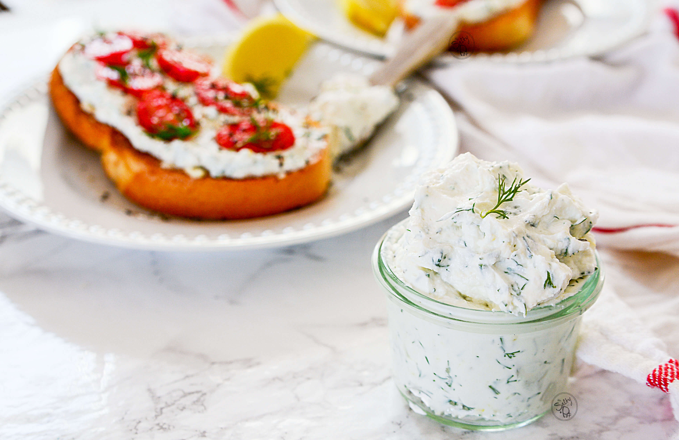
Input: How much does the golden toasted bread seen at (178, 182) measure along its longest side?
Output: It measures roughly 11.7 cm.
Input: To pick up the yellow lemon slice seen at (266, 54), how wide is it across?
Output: 4.4 cm or so.
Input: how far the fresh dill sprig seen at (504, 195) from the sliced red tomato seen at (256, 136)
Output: It comes to 13.9 cm.
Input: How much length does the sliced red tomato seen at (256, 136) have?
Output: Best guess, 3.3 cm.
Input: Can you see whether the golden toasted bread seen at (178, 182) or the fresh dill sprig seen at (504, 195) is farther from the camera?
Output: The golden toasted bread is the more distant one.
